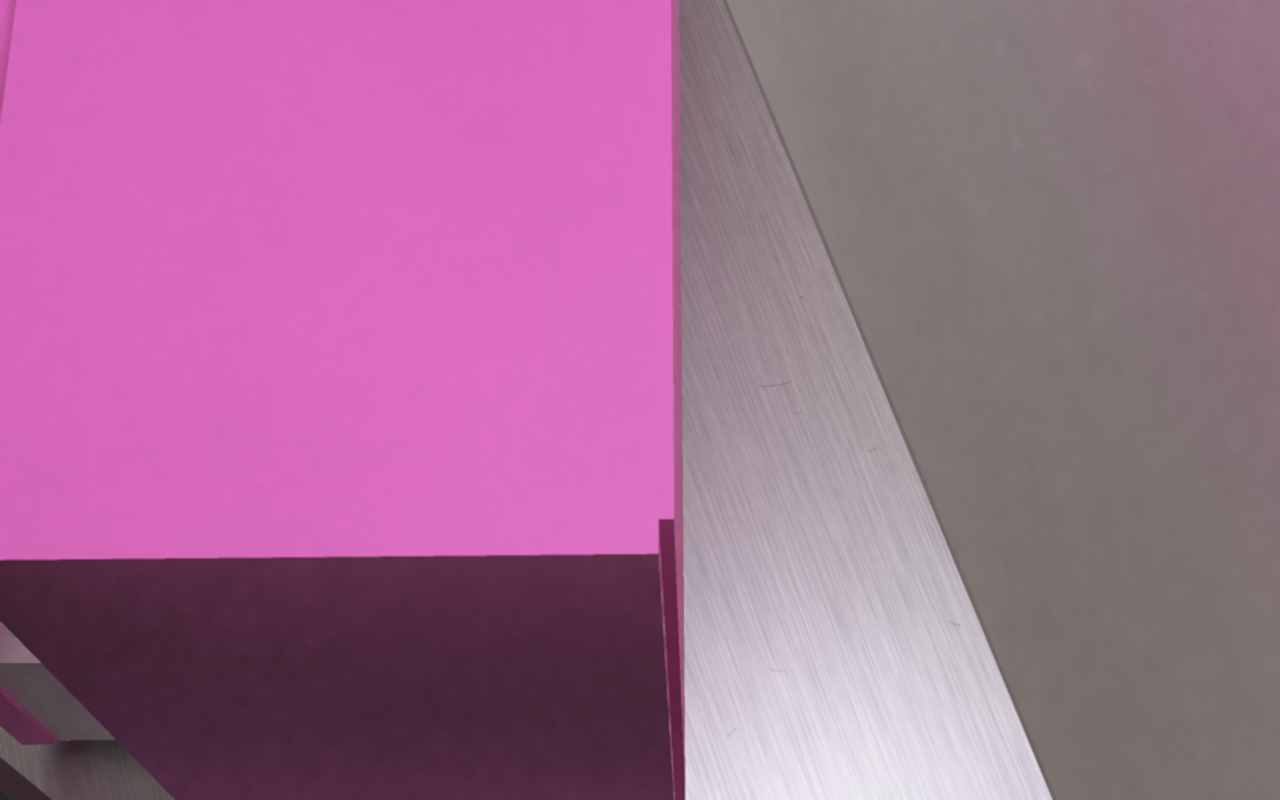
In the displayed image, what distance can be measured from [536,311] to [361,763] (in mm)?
211

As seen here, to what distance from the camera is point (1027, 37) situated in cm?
98.7

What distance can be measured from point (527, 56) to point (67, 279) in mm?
123

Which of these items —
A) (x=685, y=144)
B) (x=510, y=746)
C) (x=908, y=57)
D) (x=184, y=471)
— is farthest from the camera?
(x=908, y=57)

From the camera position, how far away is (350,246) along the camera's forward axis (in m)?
0.527

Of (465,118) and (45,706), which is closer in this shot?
(465,118)

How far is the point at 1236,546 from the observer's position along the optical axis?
0.928 m

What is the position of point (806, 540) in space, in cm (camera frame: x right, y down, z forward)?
(6.0, 5.0, 79.2)

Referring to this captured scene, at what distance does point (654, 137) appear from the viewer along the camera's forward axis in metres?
0.536

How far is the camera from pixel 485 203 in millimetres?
530

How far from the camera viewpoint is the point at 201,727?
24.92 inches

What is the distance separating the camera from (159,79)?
54.7 cm

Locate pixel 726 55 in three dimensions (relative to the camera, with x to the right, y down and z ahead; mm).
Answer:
(34, -136, 872)

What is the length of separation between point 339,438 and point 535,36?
0.378ft

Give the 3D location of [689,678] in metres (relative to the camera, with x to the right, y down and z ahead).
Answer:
(0.017, 0.097, 0.774)

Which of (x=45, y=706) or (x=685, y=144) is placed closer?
(x=45, y=706)

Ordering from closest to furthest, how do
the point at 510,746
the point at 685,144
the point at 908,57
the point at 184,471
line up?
the point at 184,471, the point at 510,746, the point at 685,144, the point at 908,57

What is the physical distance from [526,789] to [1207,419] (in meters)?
0.361

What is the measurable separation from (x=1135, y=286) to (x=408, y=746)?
0.435 meters

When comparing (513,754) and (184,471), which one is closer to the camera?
(184,471)

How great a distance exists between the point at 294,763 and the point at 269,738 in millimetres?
30

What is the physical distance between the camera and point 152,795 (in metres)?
0.763

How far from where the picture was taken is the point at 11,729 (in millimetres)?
733
